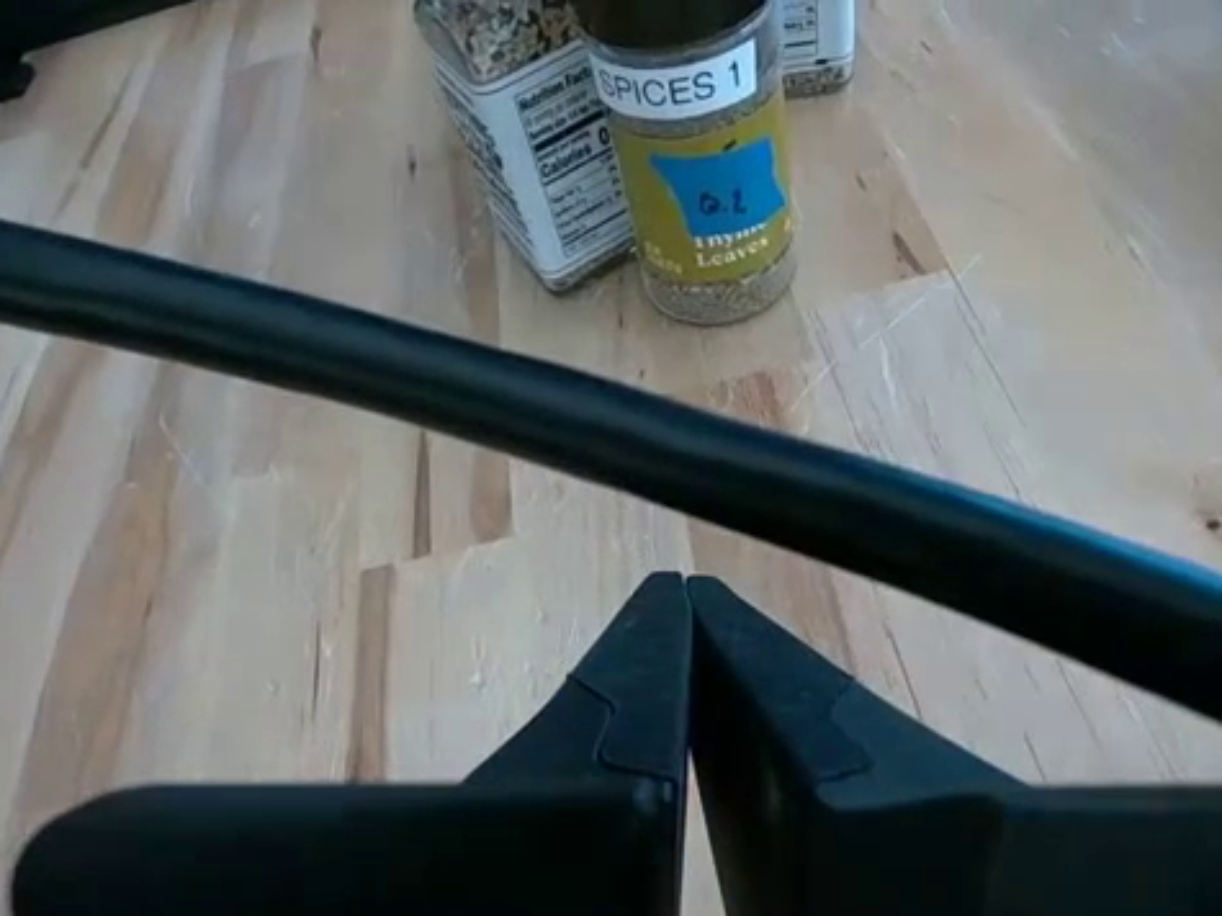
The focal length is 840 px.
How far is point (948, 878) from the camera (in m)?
0.040
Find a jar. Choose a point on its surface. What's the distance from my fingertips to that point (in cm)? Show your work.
Where the fingertips would meet: at (685, 612), depth ≈ 10.9 cm
Jar: at (685, 52), depth ≈ 16.9 cm
Ahead = object depth - fingertip depth = 16.9 - 10.9 = 6.0 cm
Right of the fingertips ≈ 0.6 cm
Down from the fingertips ≈ -10.4 cm
Total distance = √(ahead² + right² + down²) = √(6.0² + 0.6² + (-10.4)²) = 12.0 cm
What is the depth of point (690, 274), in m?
0.219
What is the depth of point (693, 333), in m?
0.237
